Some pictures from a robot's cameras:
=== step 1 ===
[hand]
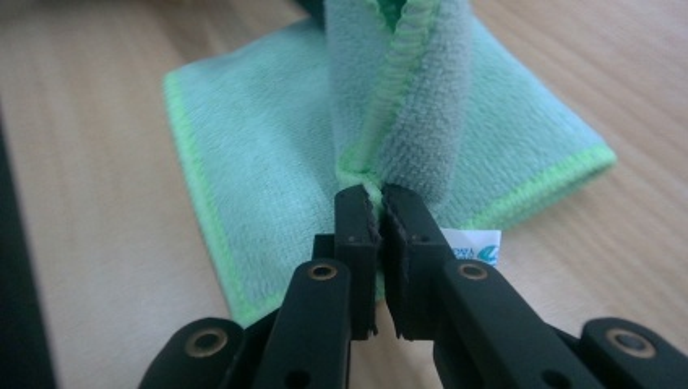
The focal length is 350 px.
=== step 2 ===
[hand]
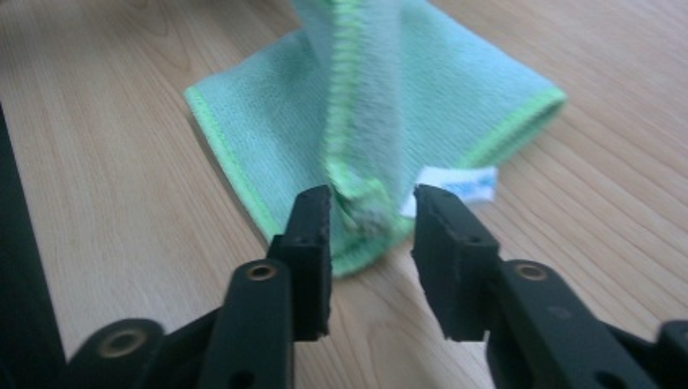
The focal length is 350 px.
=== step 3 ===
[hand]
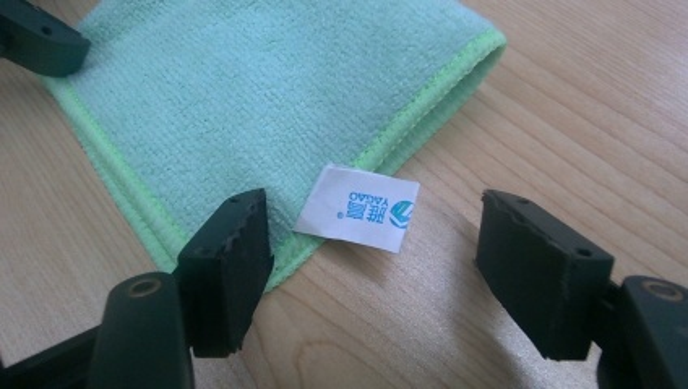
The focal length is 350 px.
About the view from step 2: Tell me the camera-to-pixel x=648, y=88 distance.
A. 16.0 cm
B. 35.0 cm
A
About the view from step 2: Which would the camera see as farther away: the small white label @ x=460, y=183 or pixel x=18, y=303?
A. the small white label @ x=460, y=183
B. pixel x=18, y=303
B
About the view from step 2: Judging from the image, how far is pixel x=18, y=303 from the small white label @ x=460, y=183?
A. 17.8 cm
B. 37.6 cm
A
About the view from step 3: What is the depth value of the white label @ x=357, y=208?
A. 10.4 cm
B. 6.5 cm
A
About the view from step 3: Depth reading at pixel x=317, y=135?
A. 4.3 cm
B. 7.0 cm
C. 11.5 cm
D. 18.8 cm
C
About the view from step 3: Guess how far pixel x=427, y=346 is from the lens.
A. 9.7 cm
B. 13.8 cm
A
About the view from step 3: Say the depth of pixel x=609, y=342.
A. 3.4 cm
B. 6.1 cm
B
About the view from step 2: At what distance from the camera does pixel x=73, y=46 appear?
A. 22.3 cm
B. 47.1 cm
A
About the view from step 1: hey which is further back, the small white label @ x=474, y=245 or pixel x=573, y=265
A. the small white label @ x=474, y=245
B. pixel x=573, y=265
B
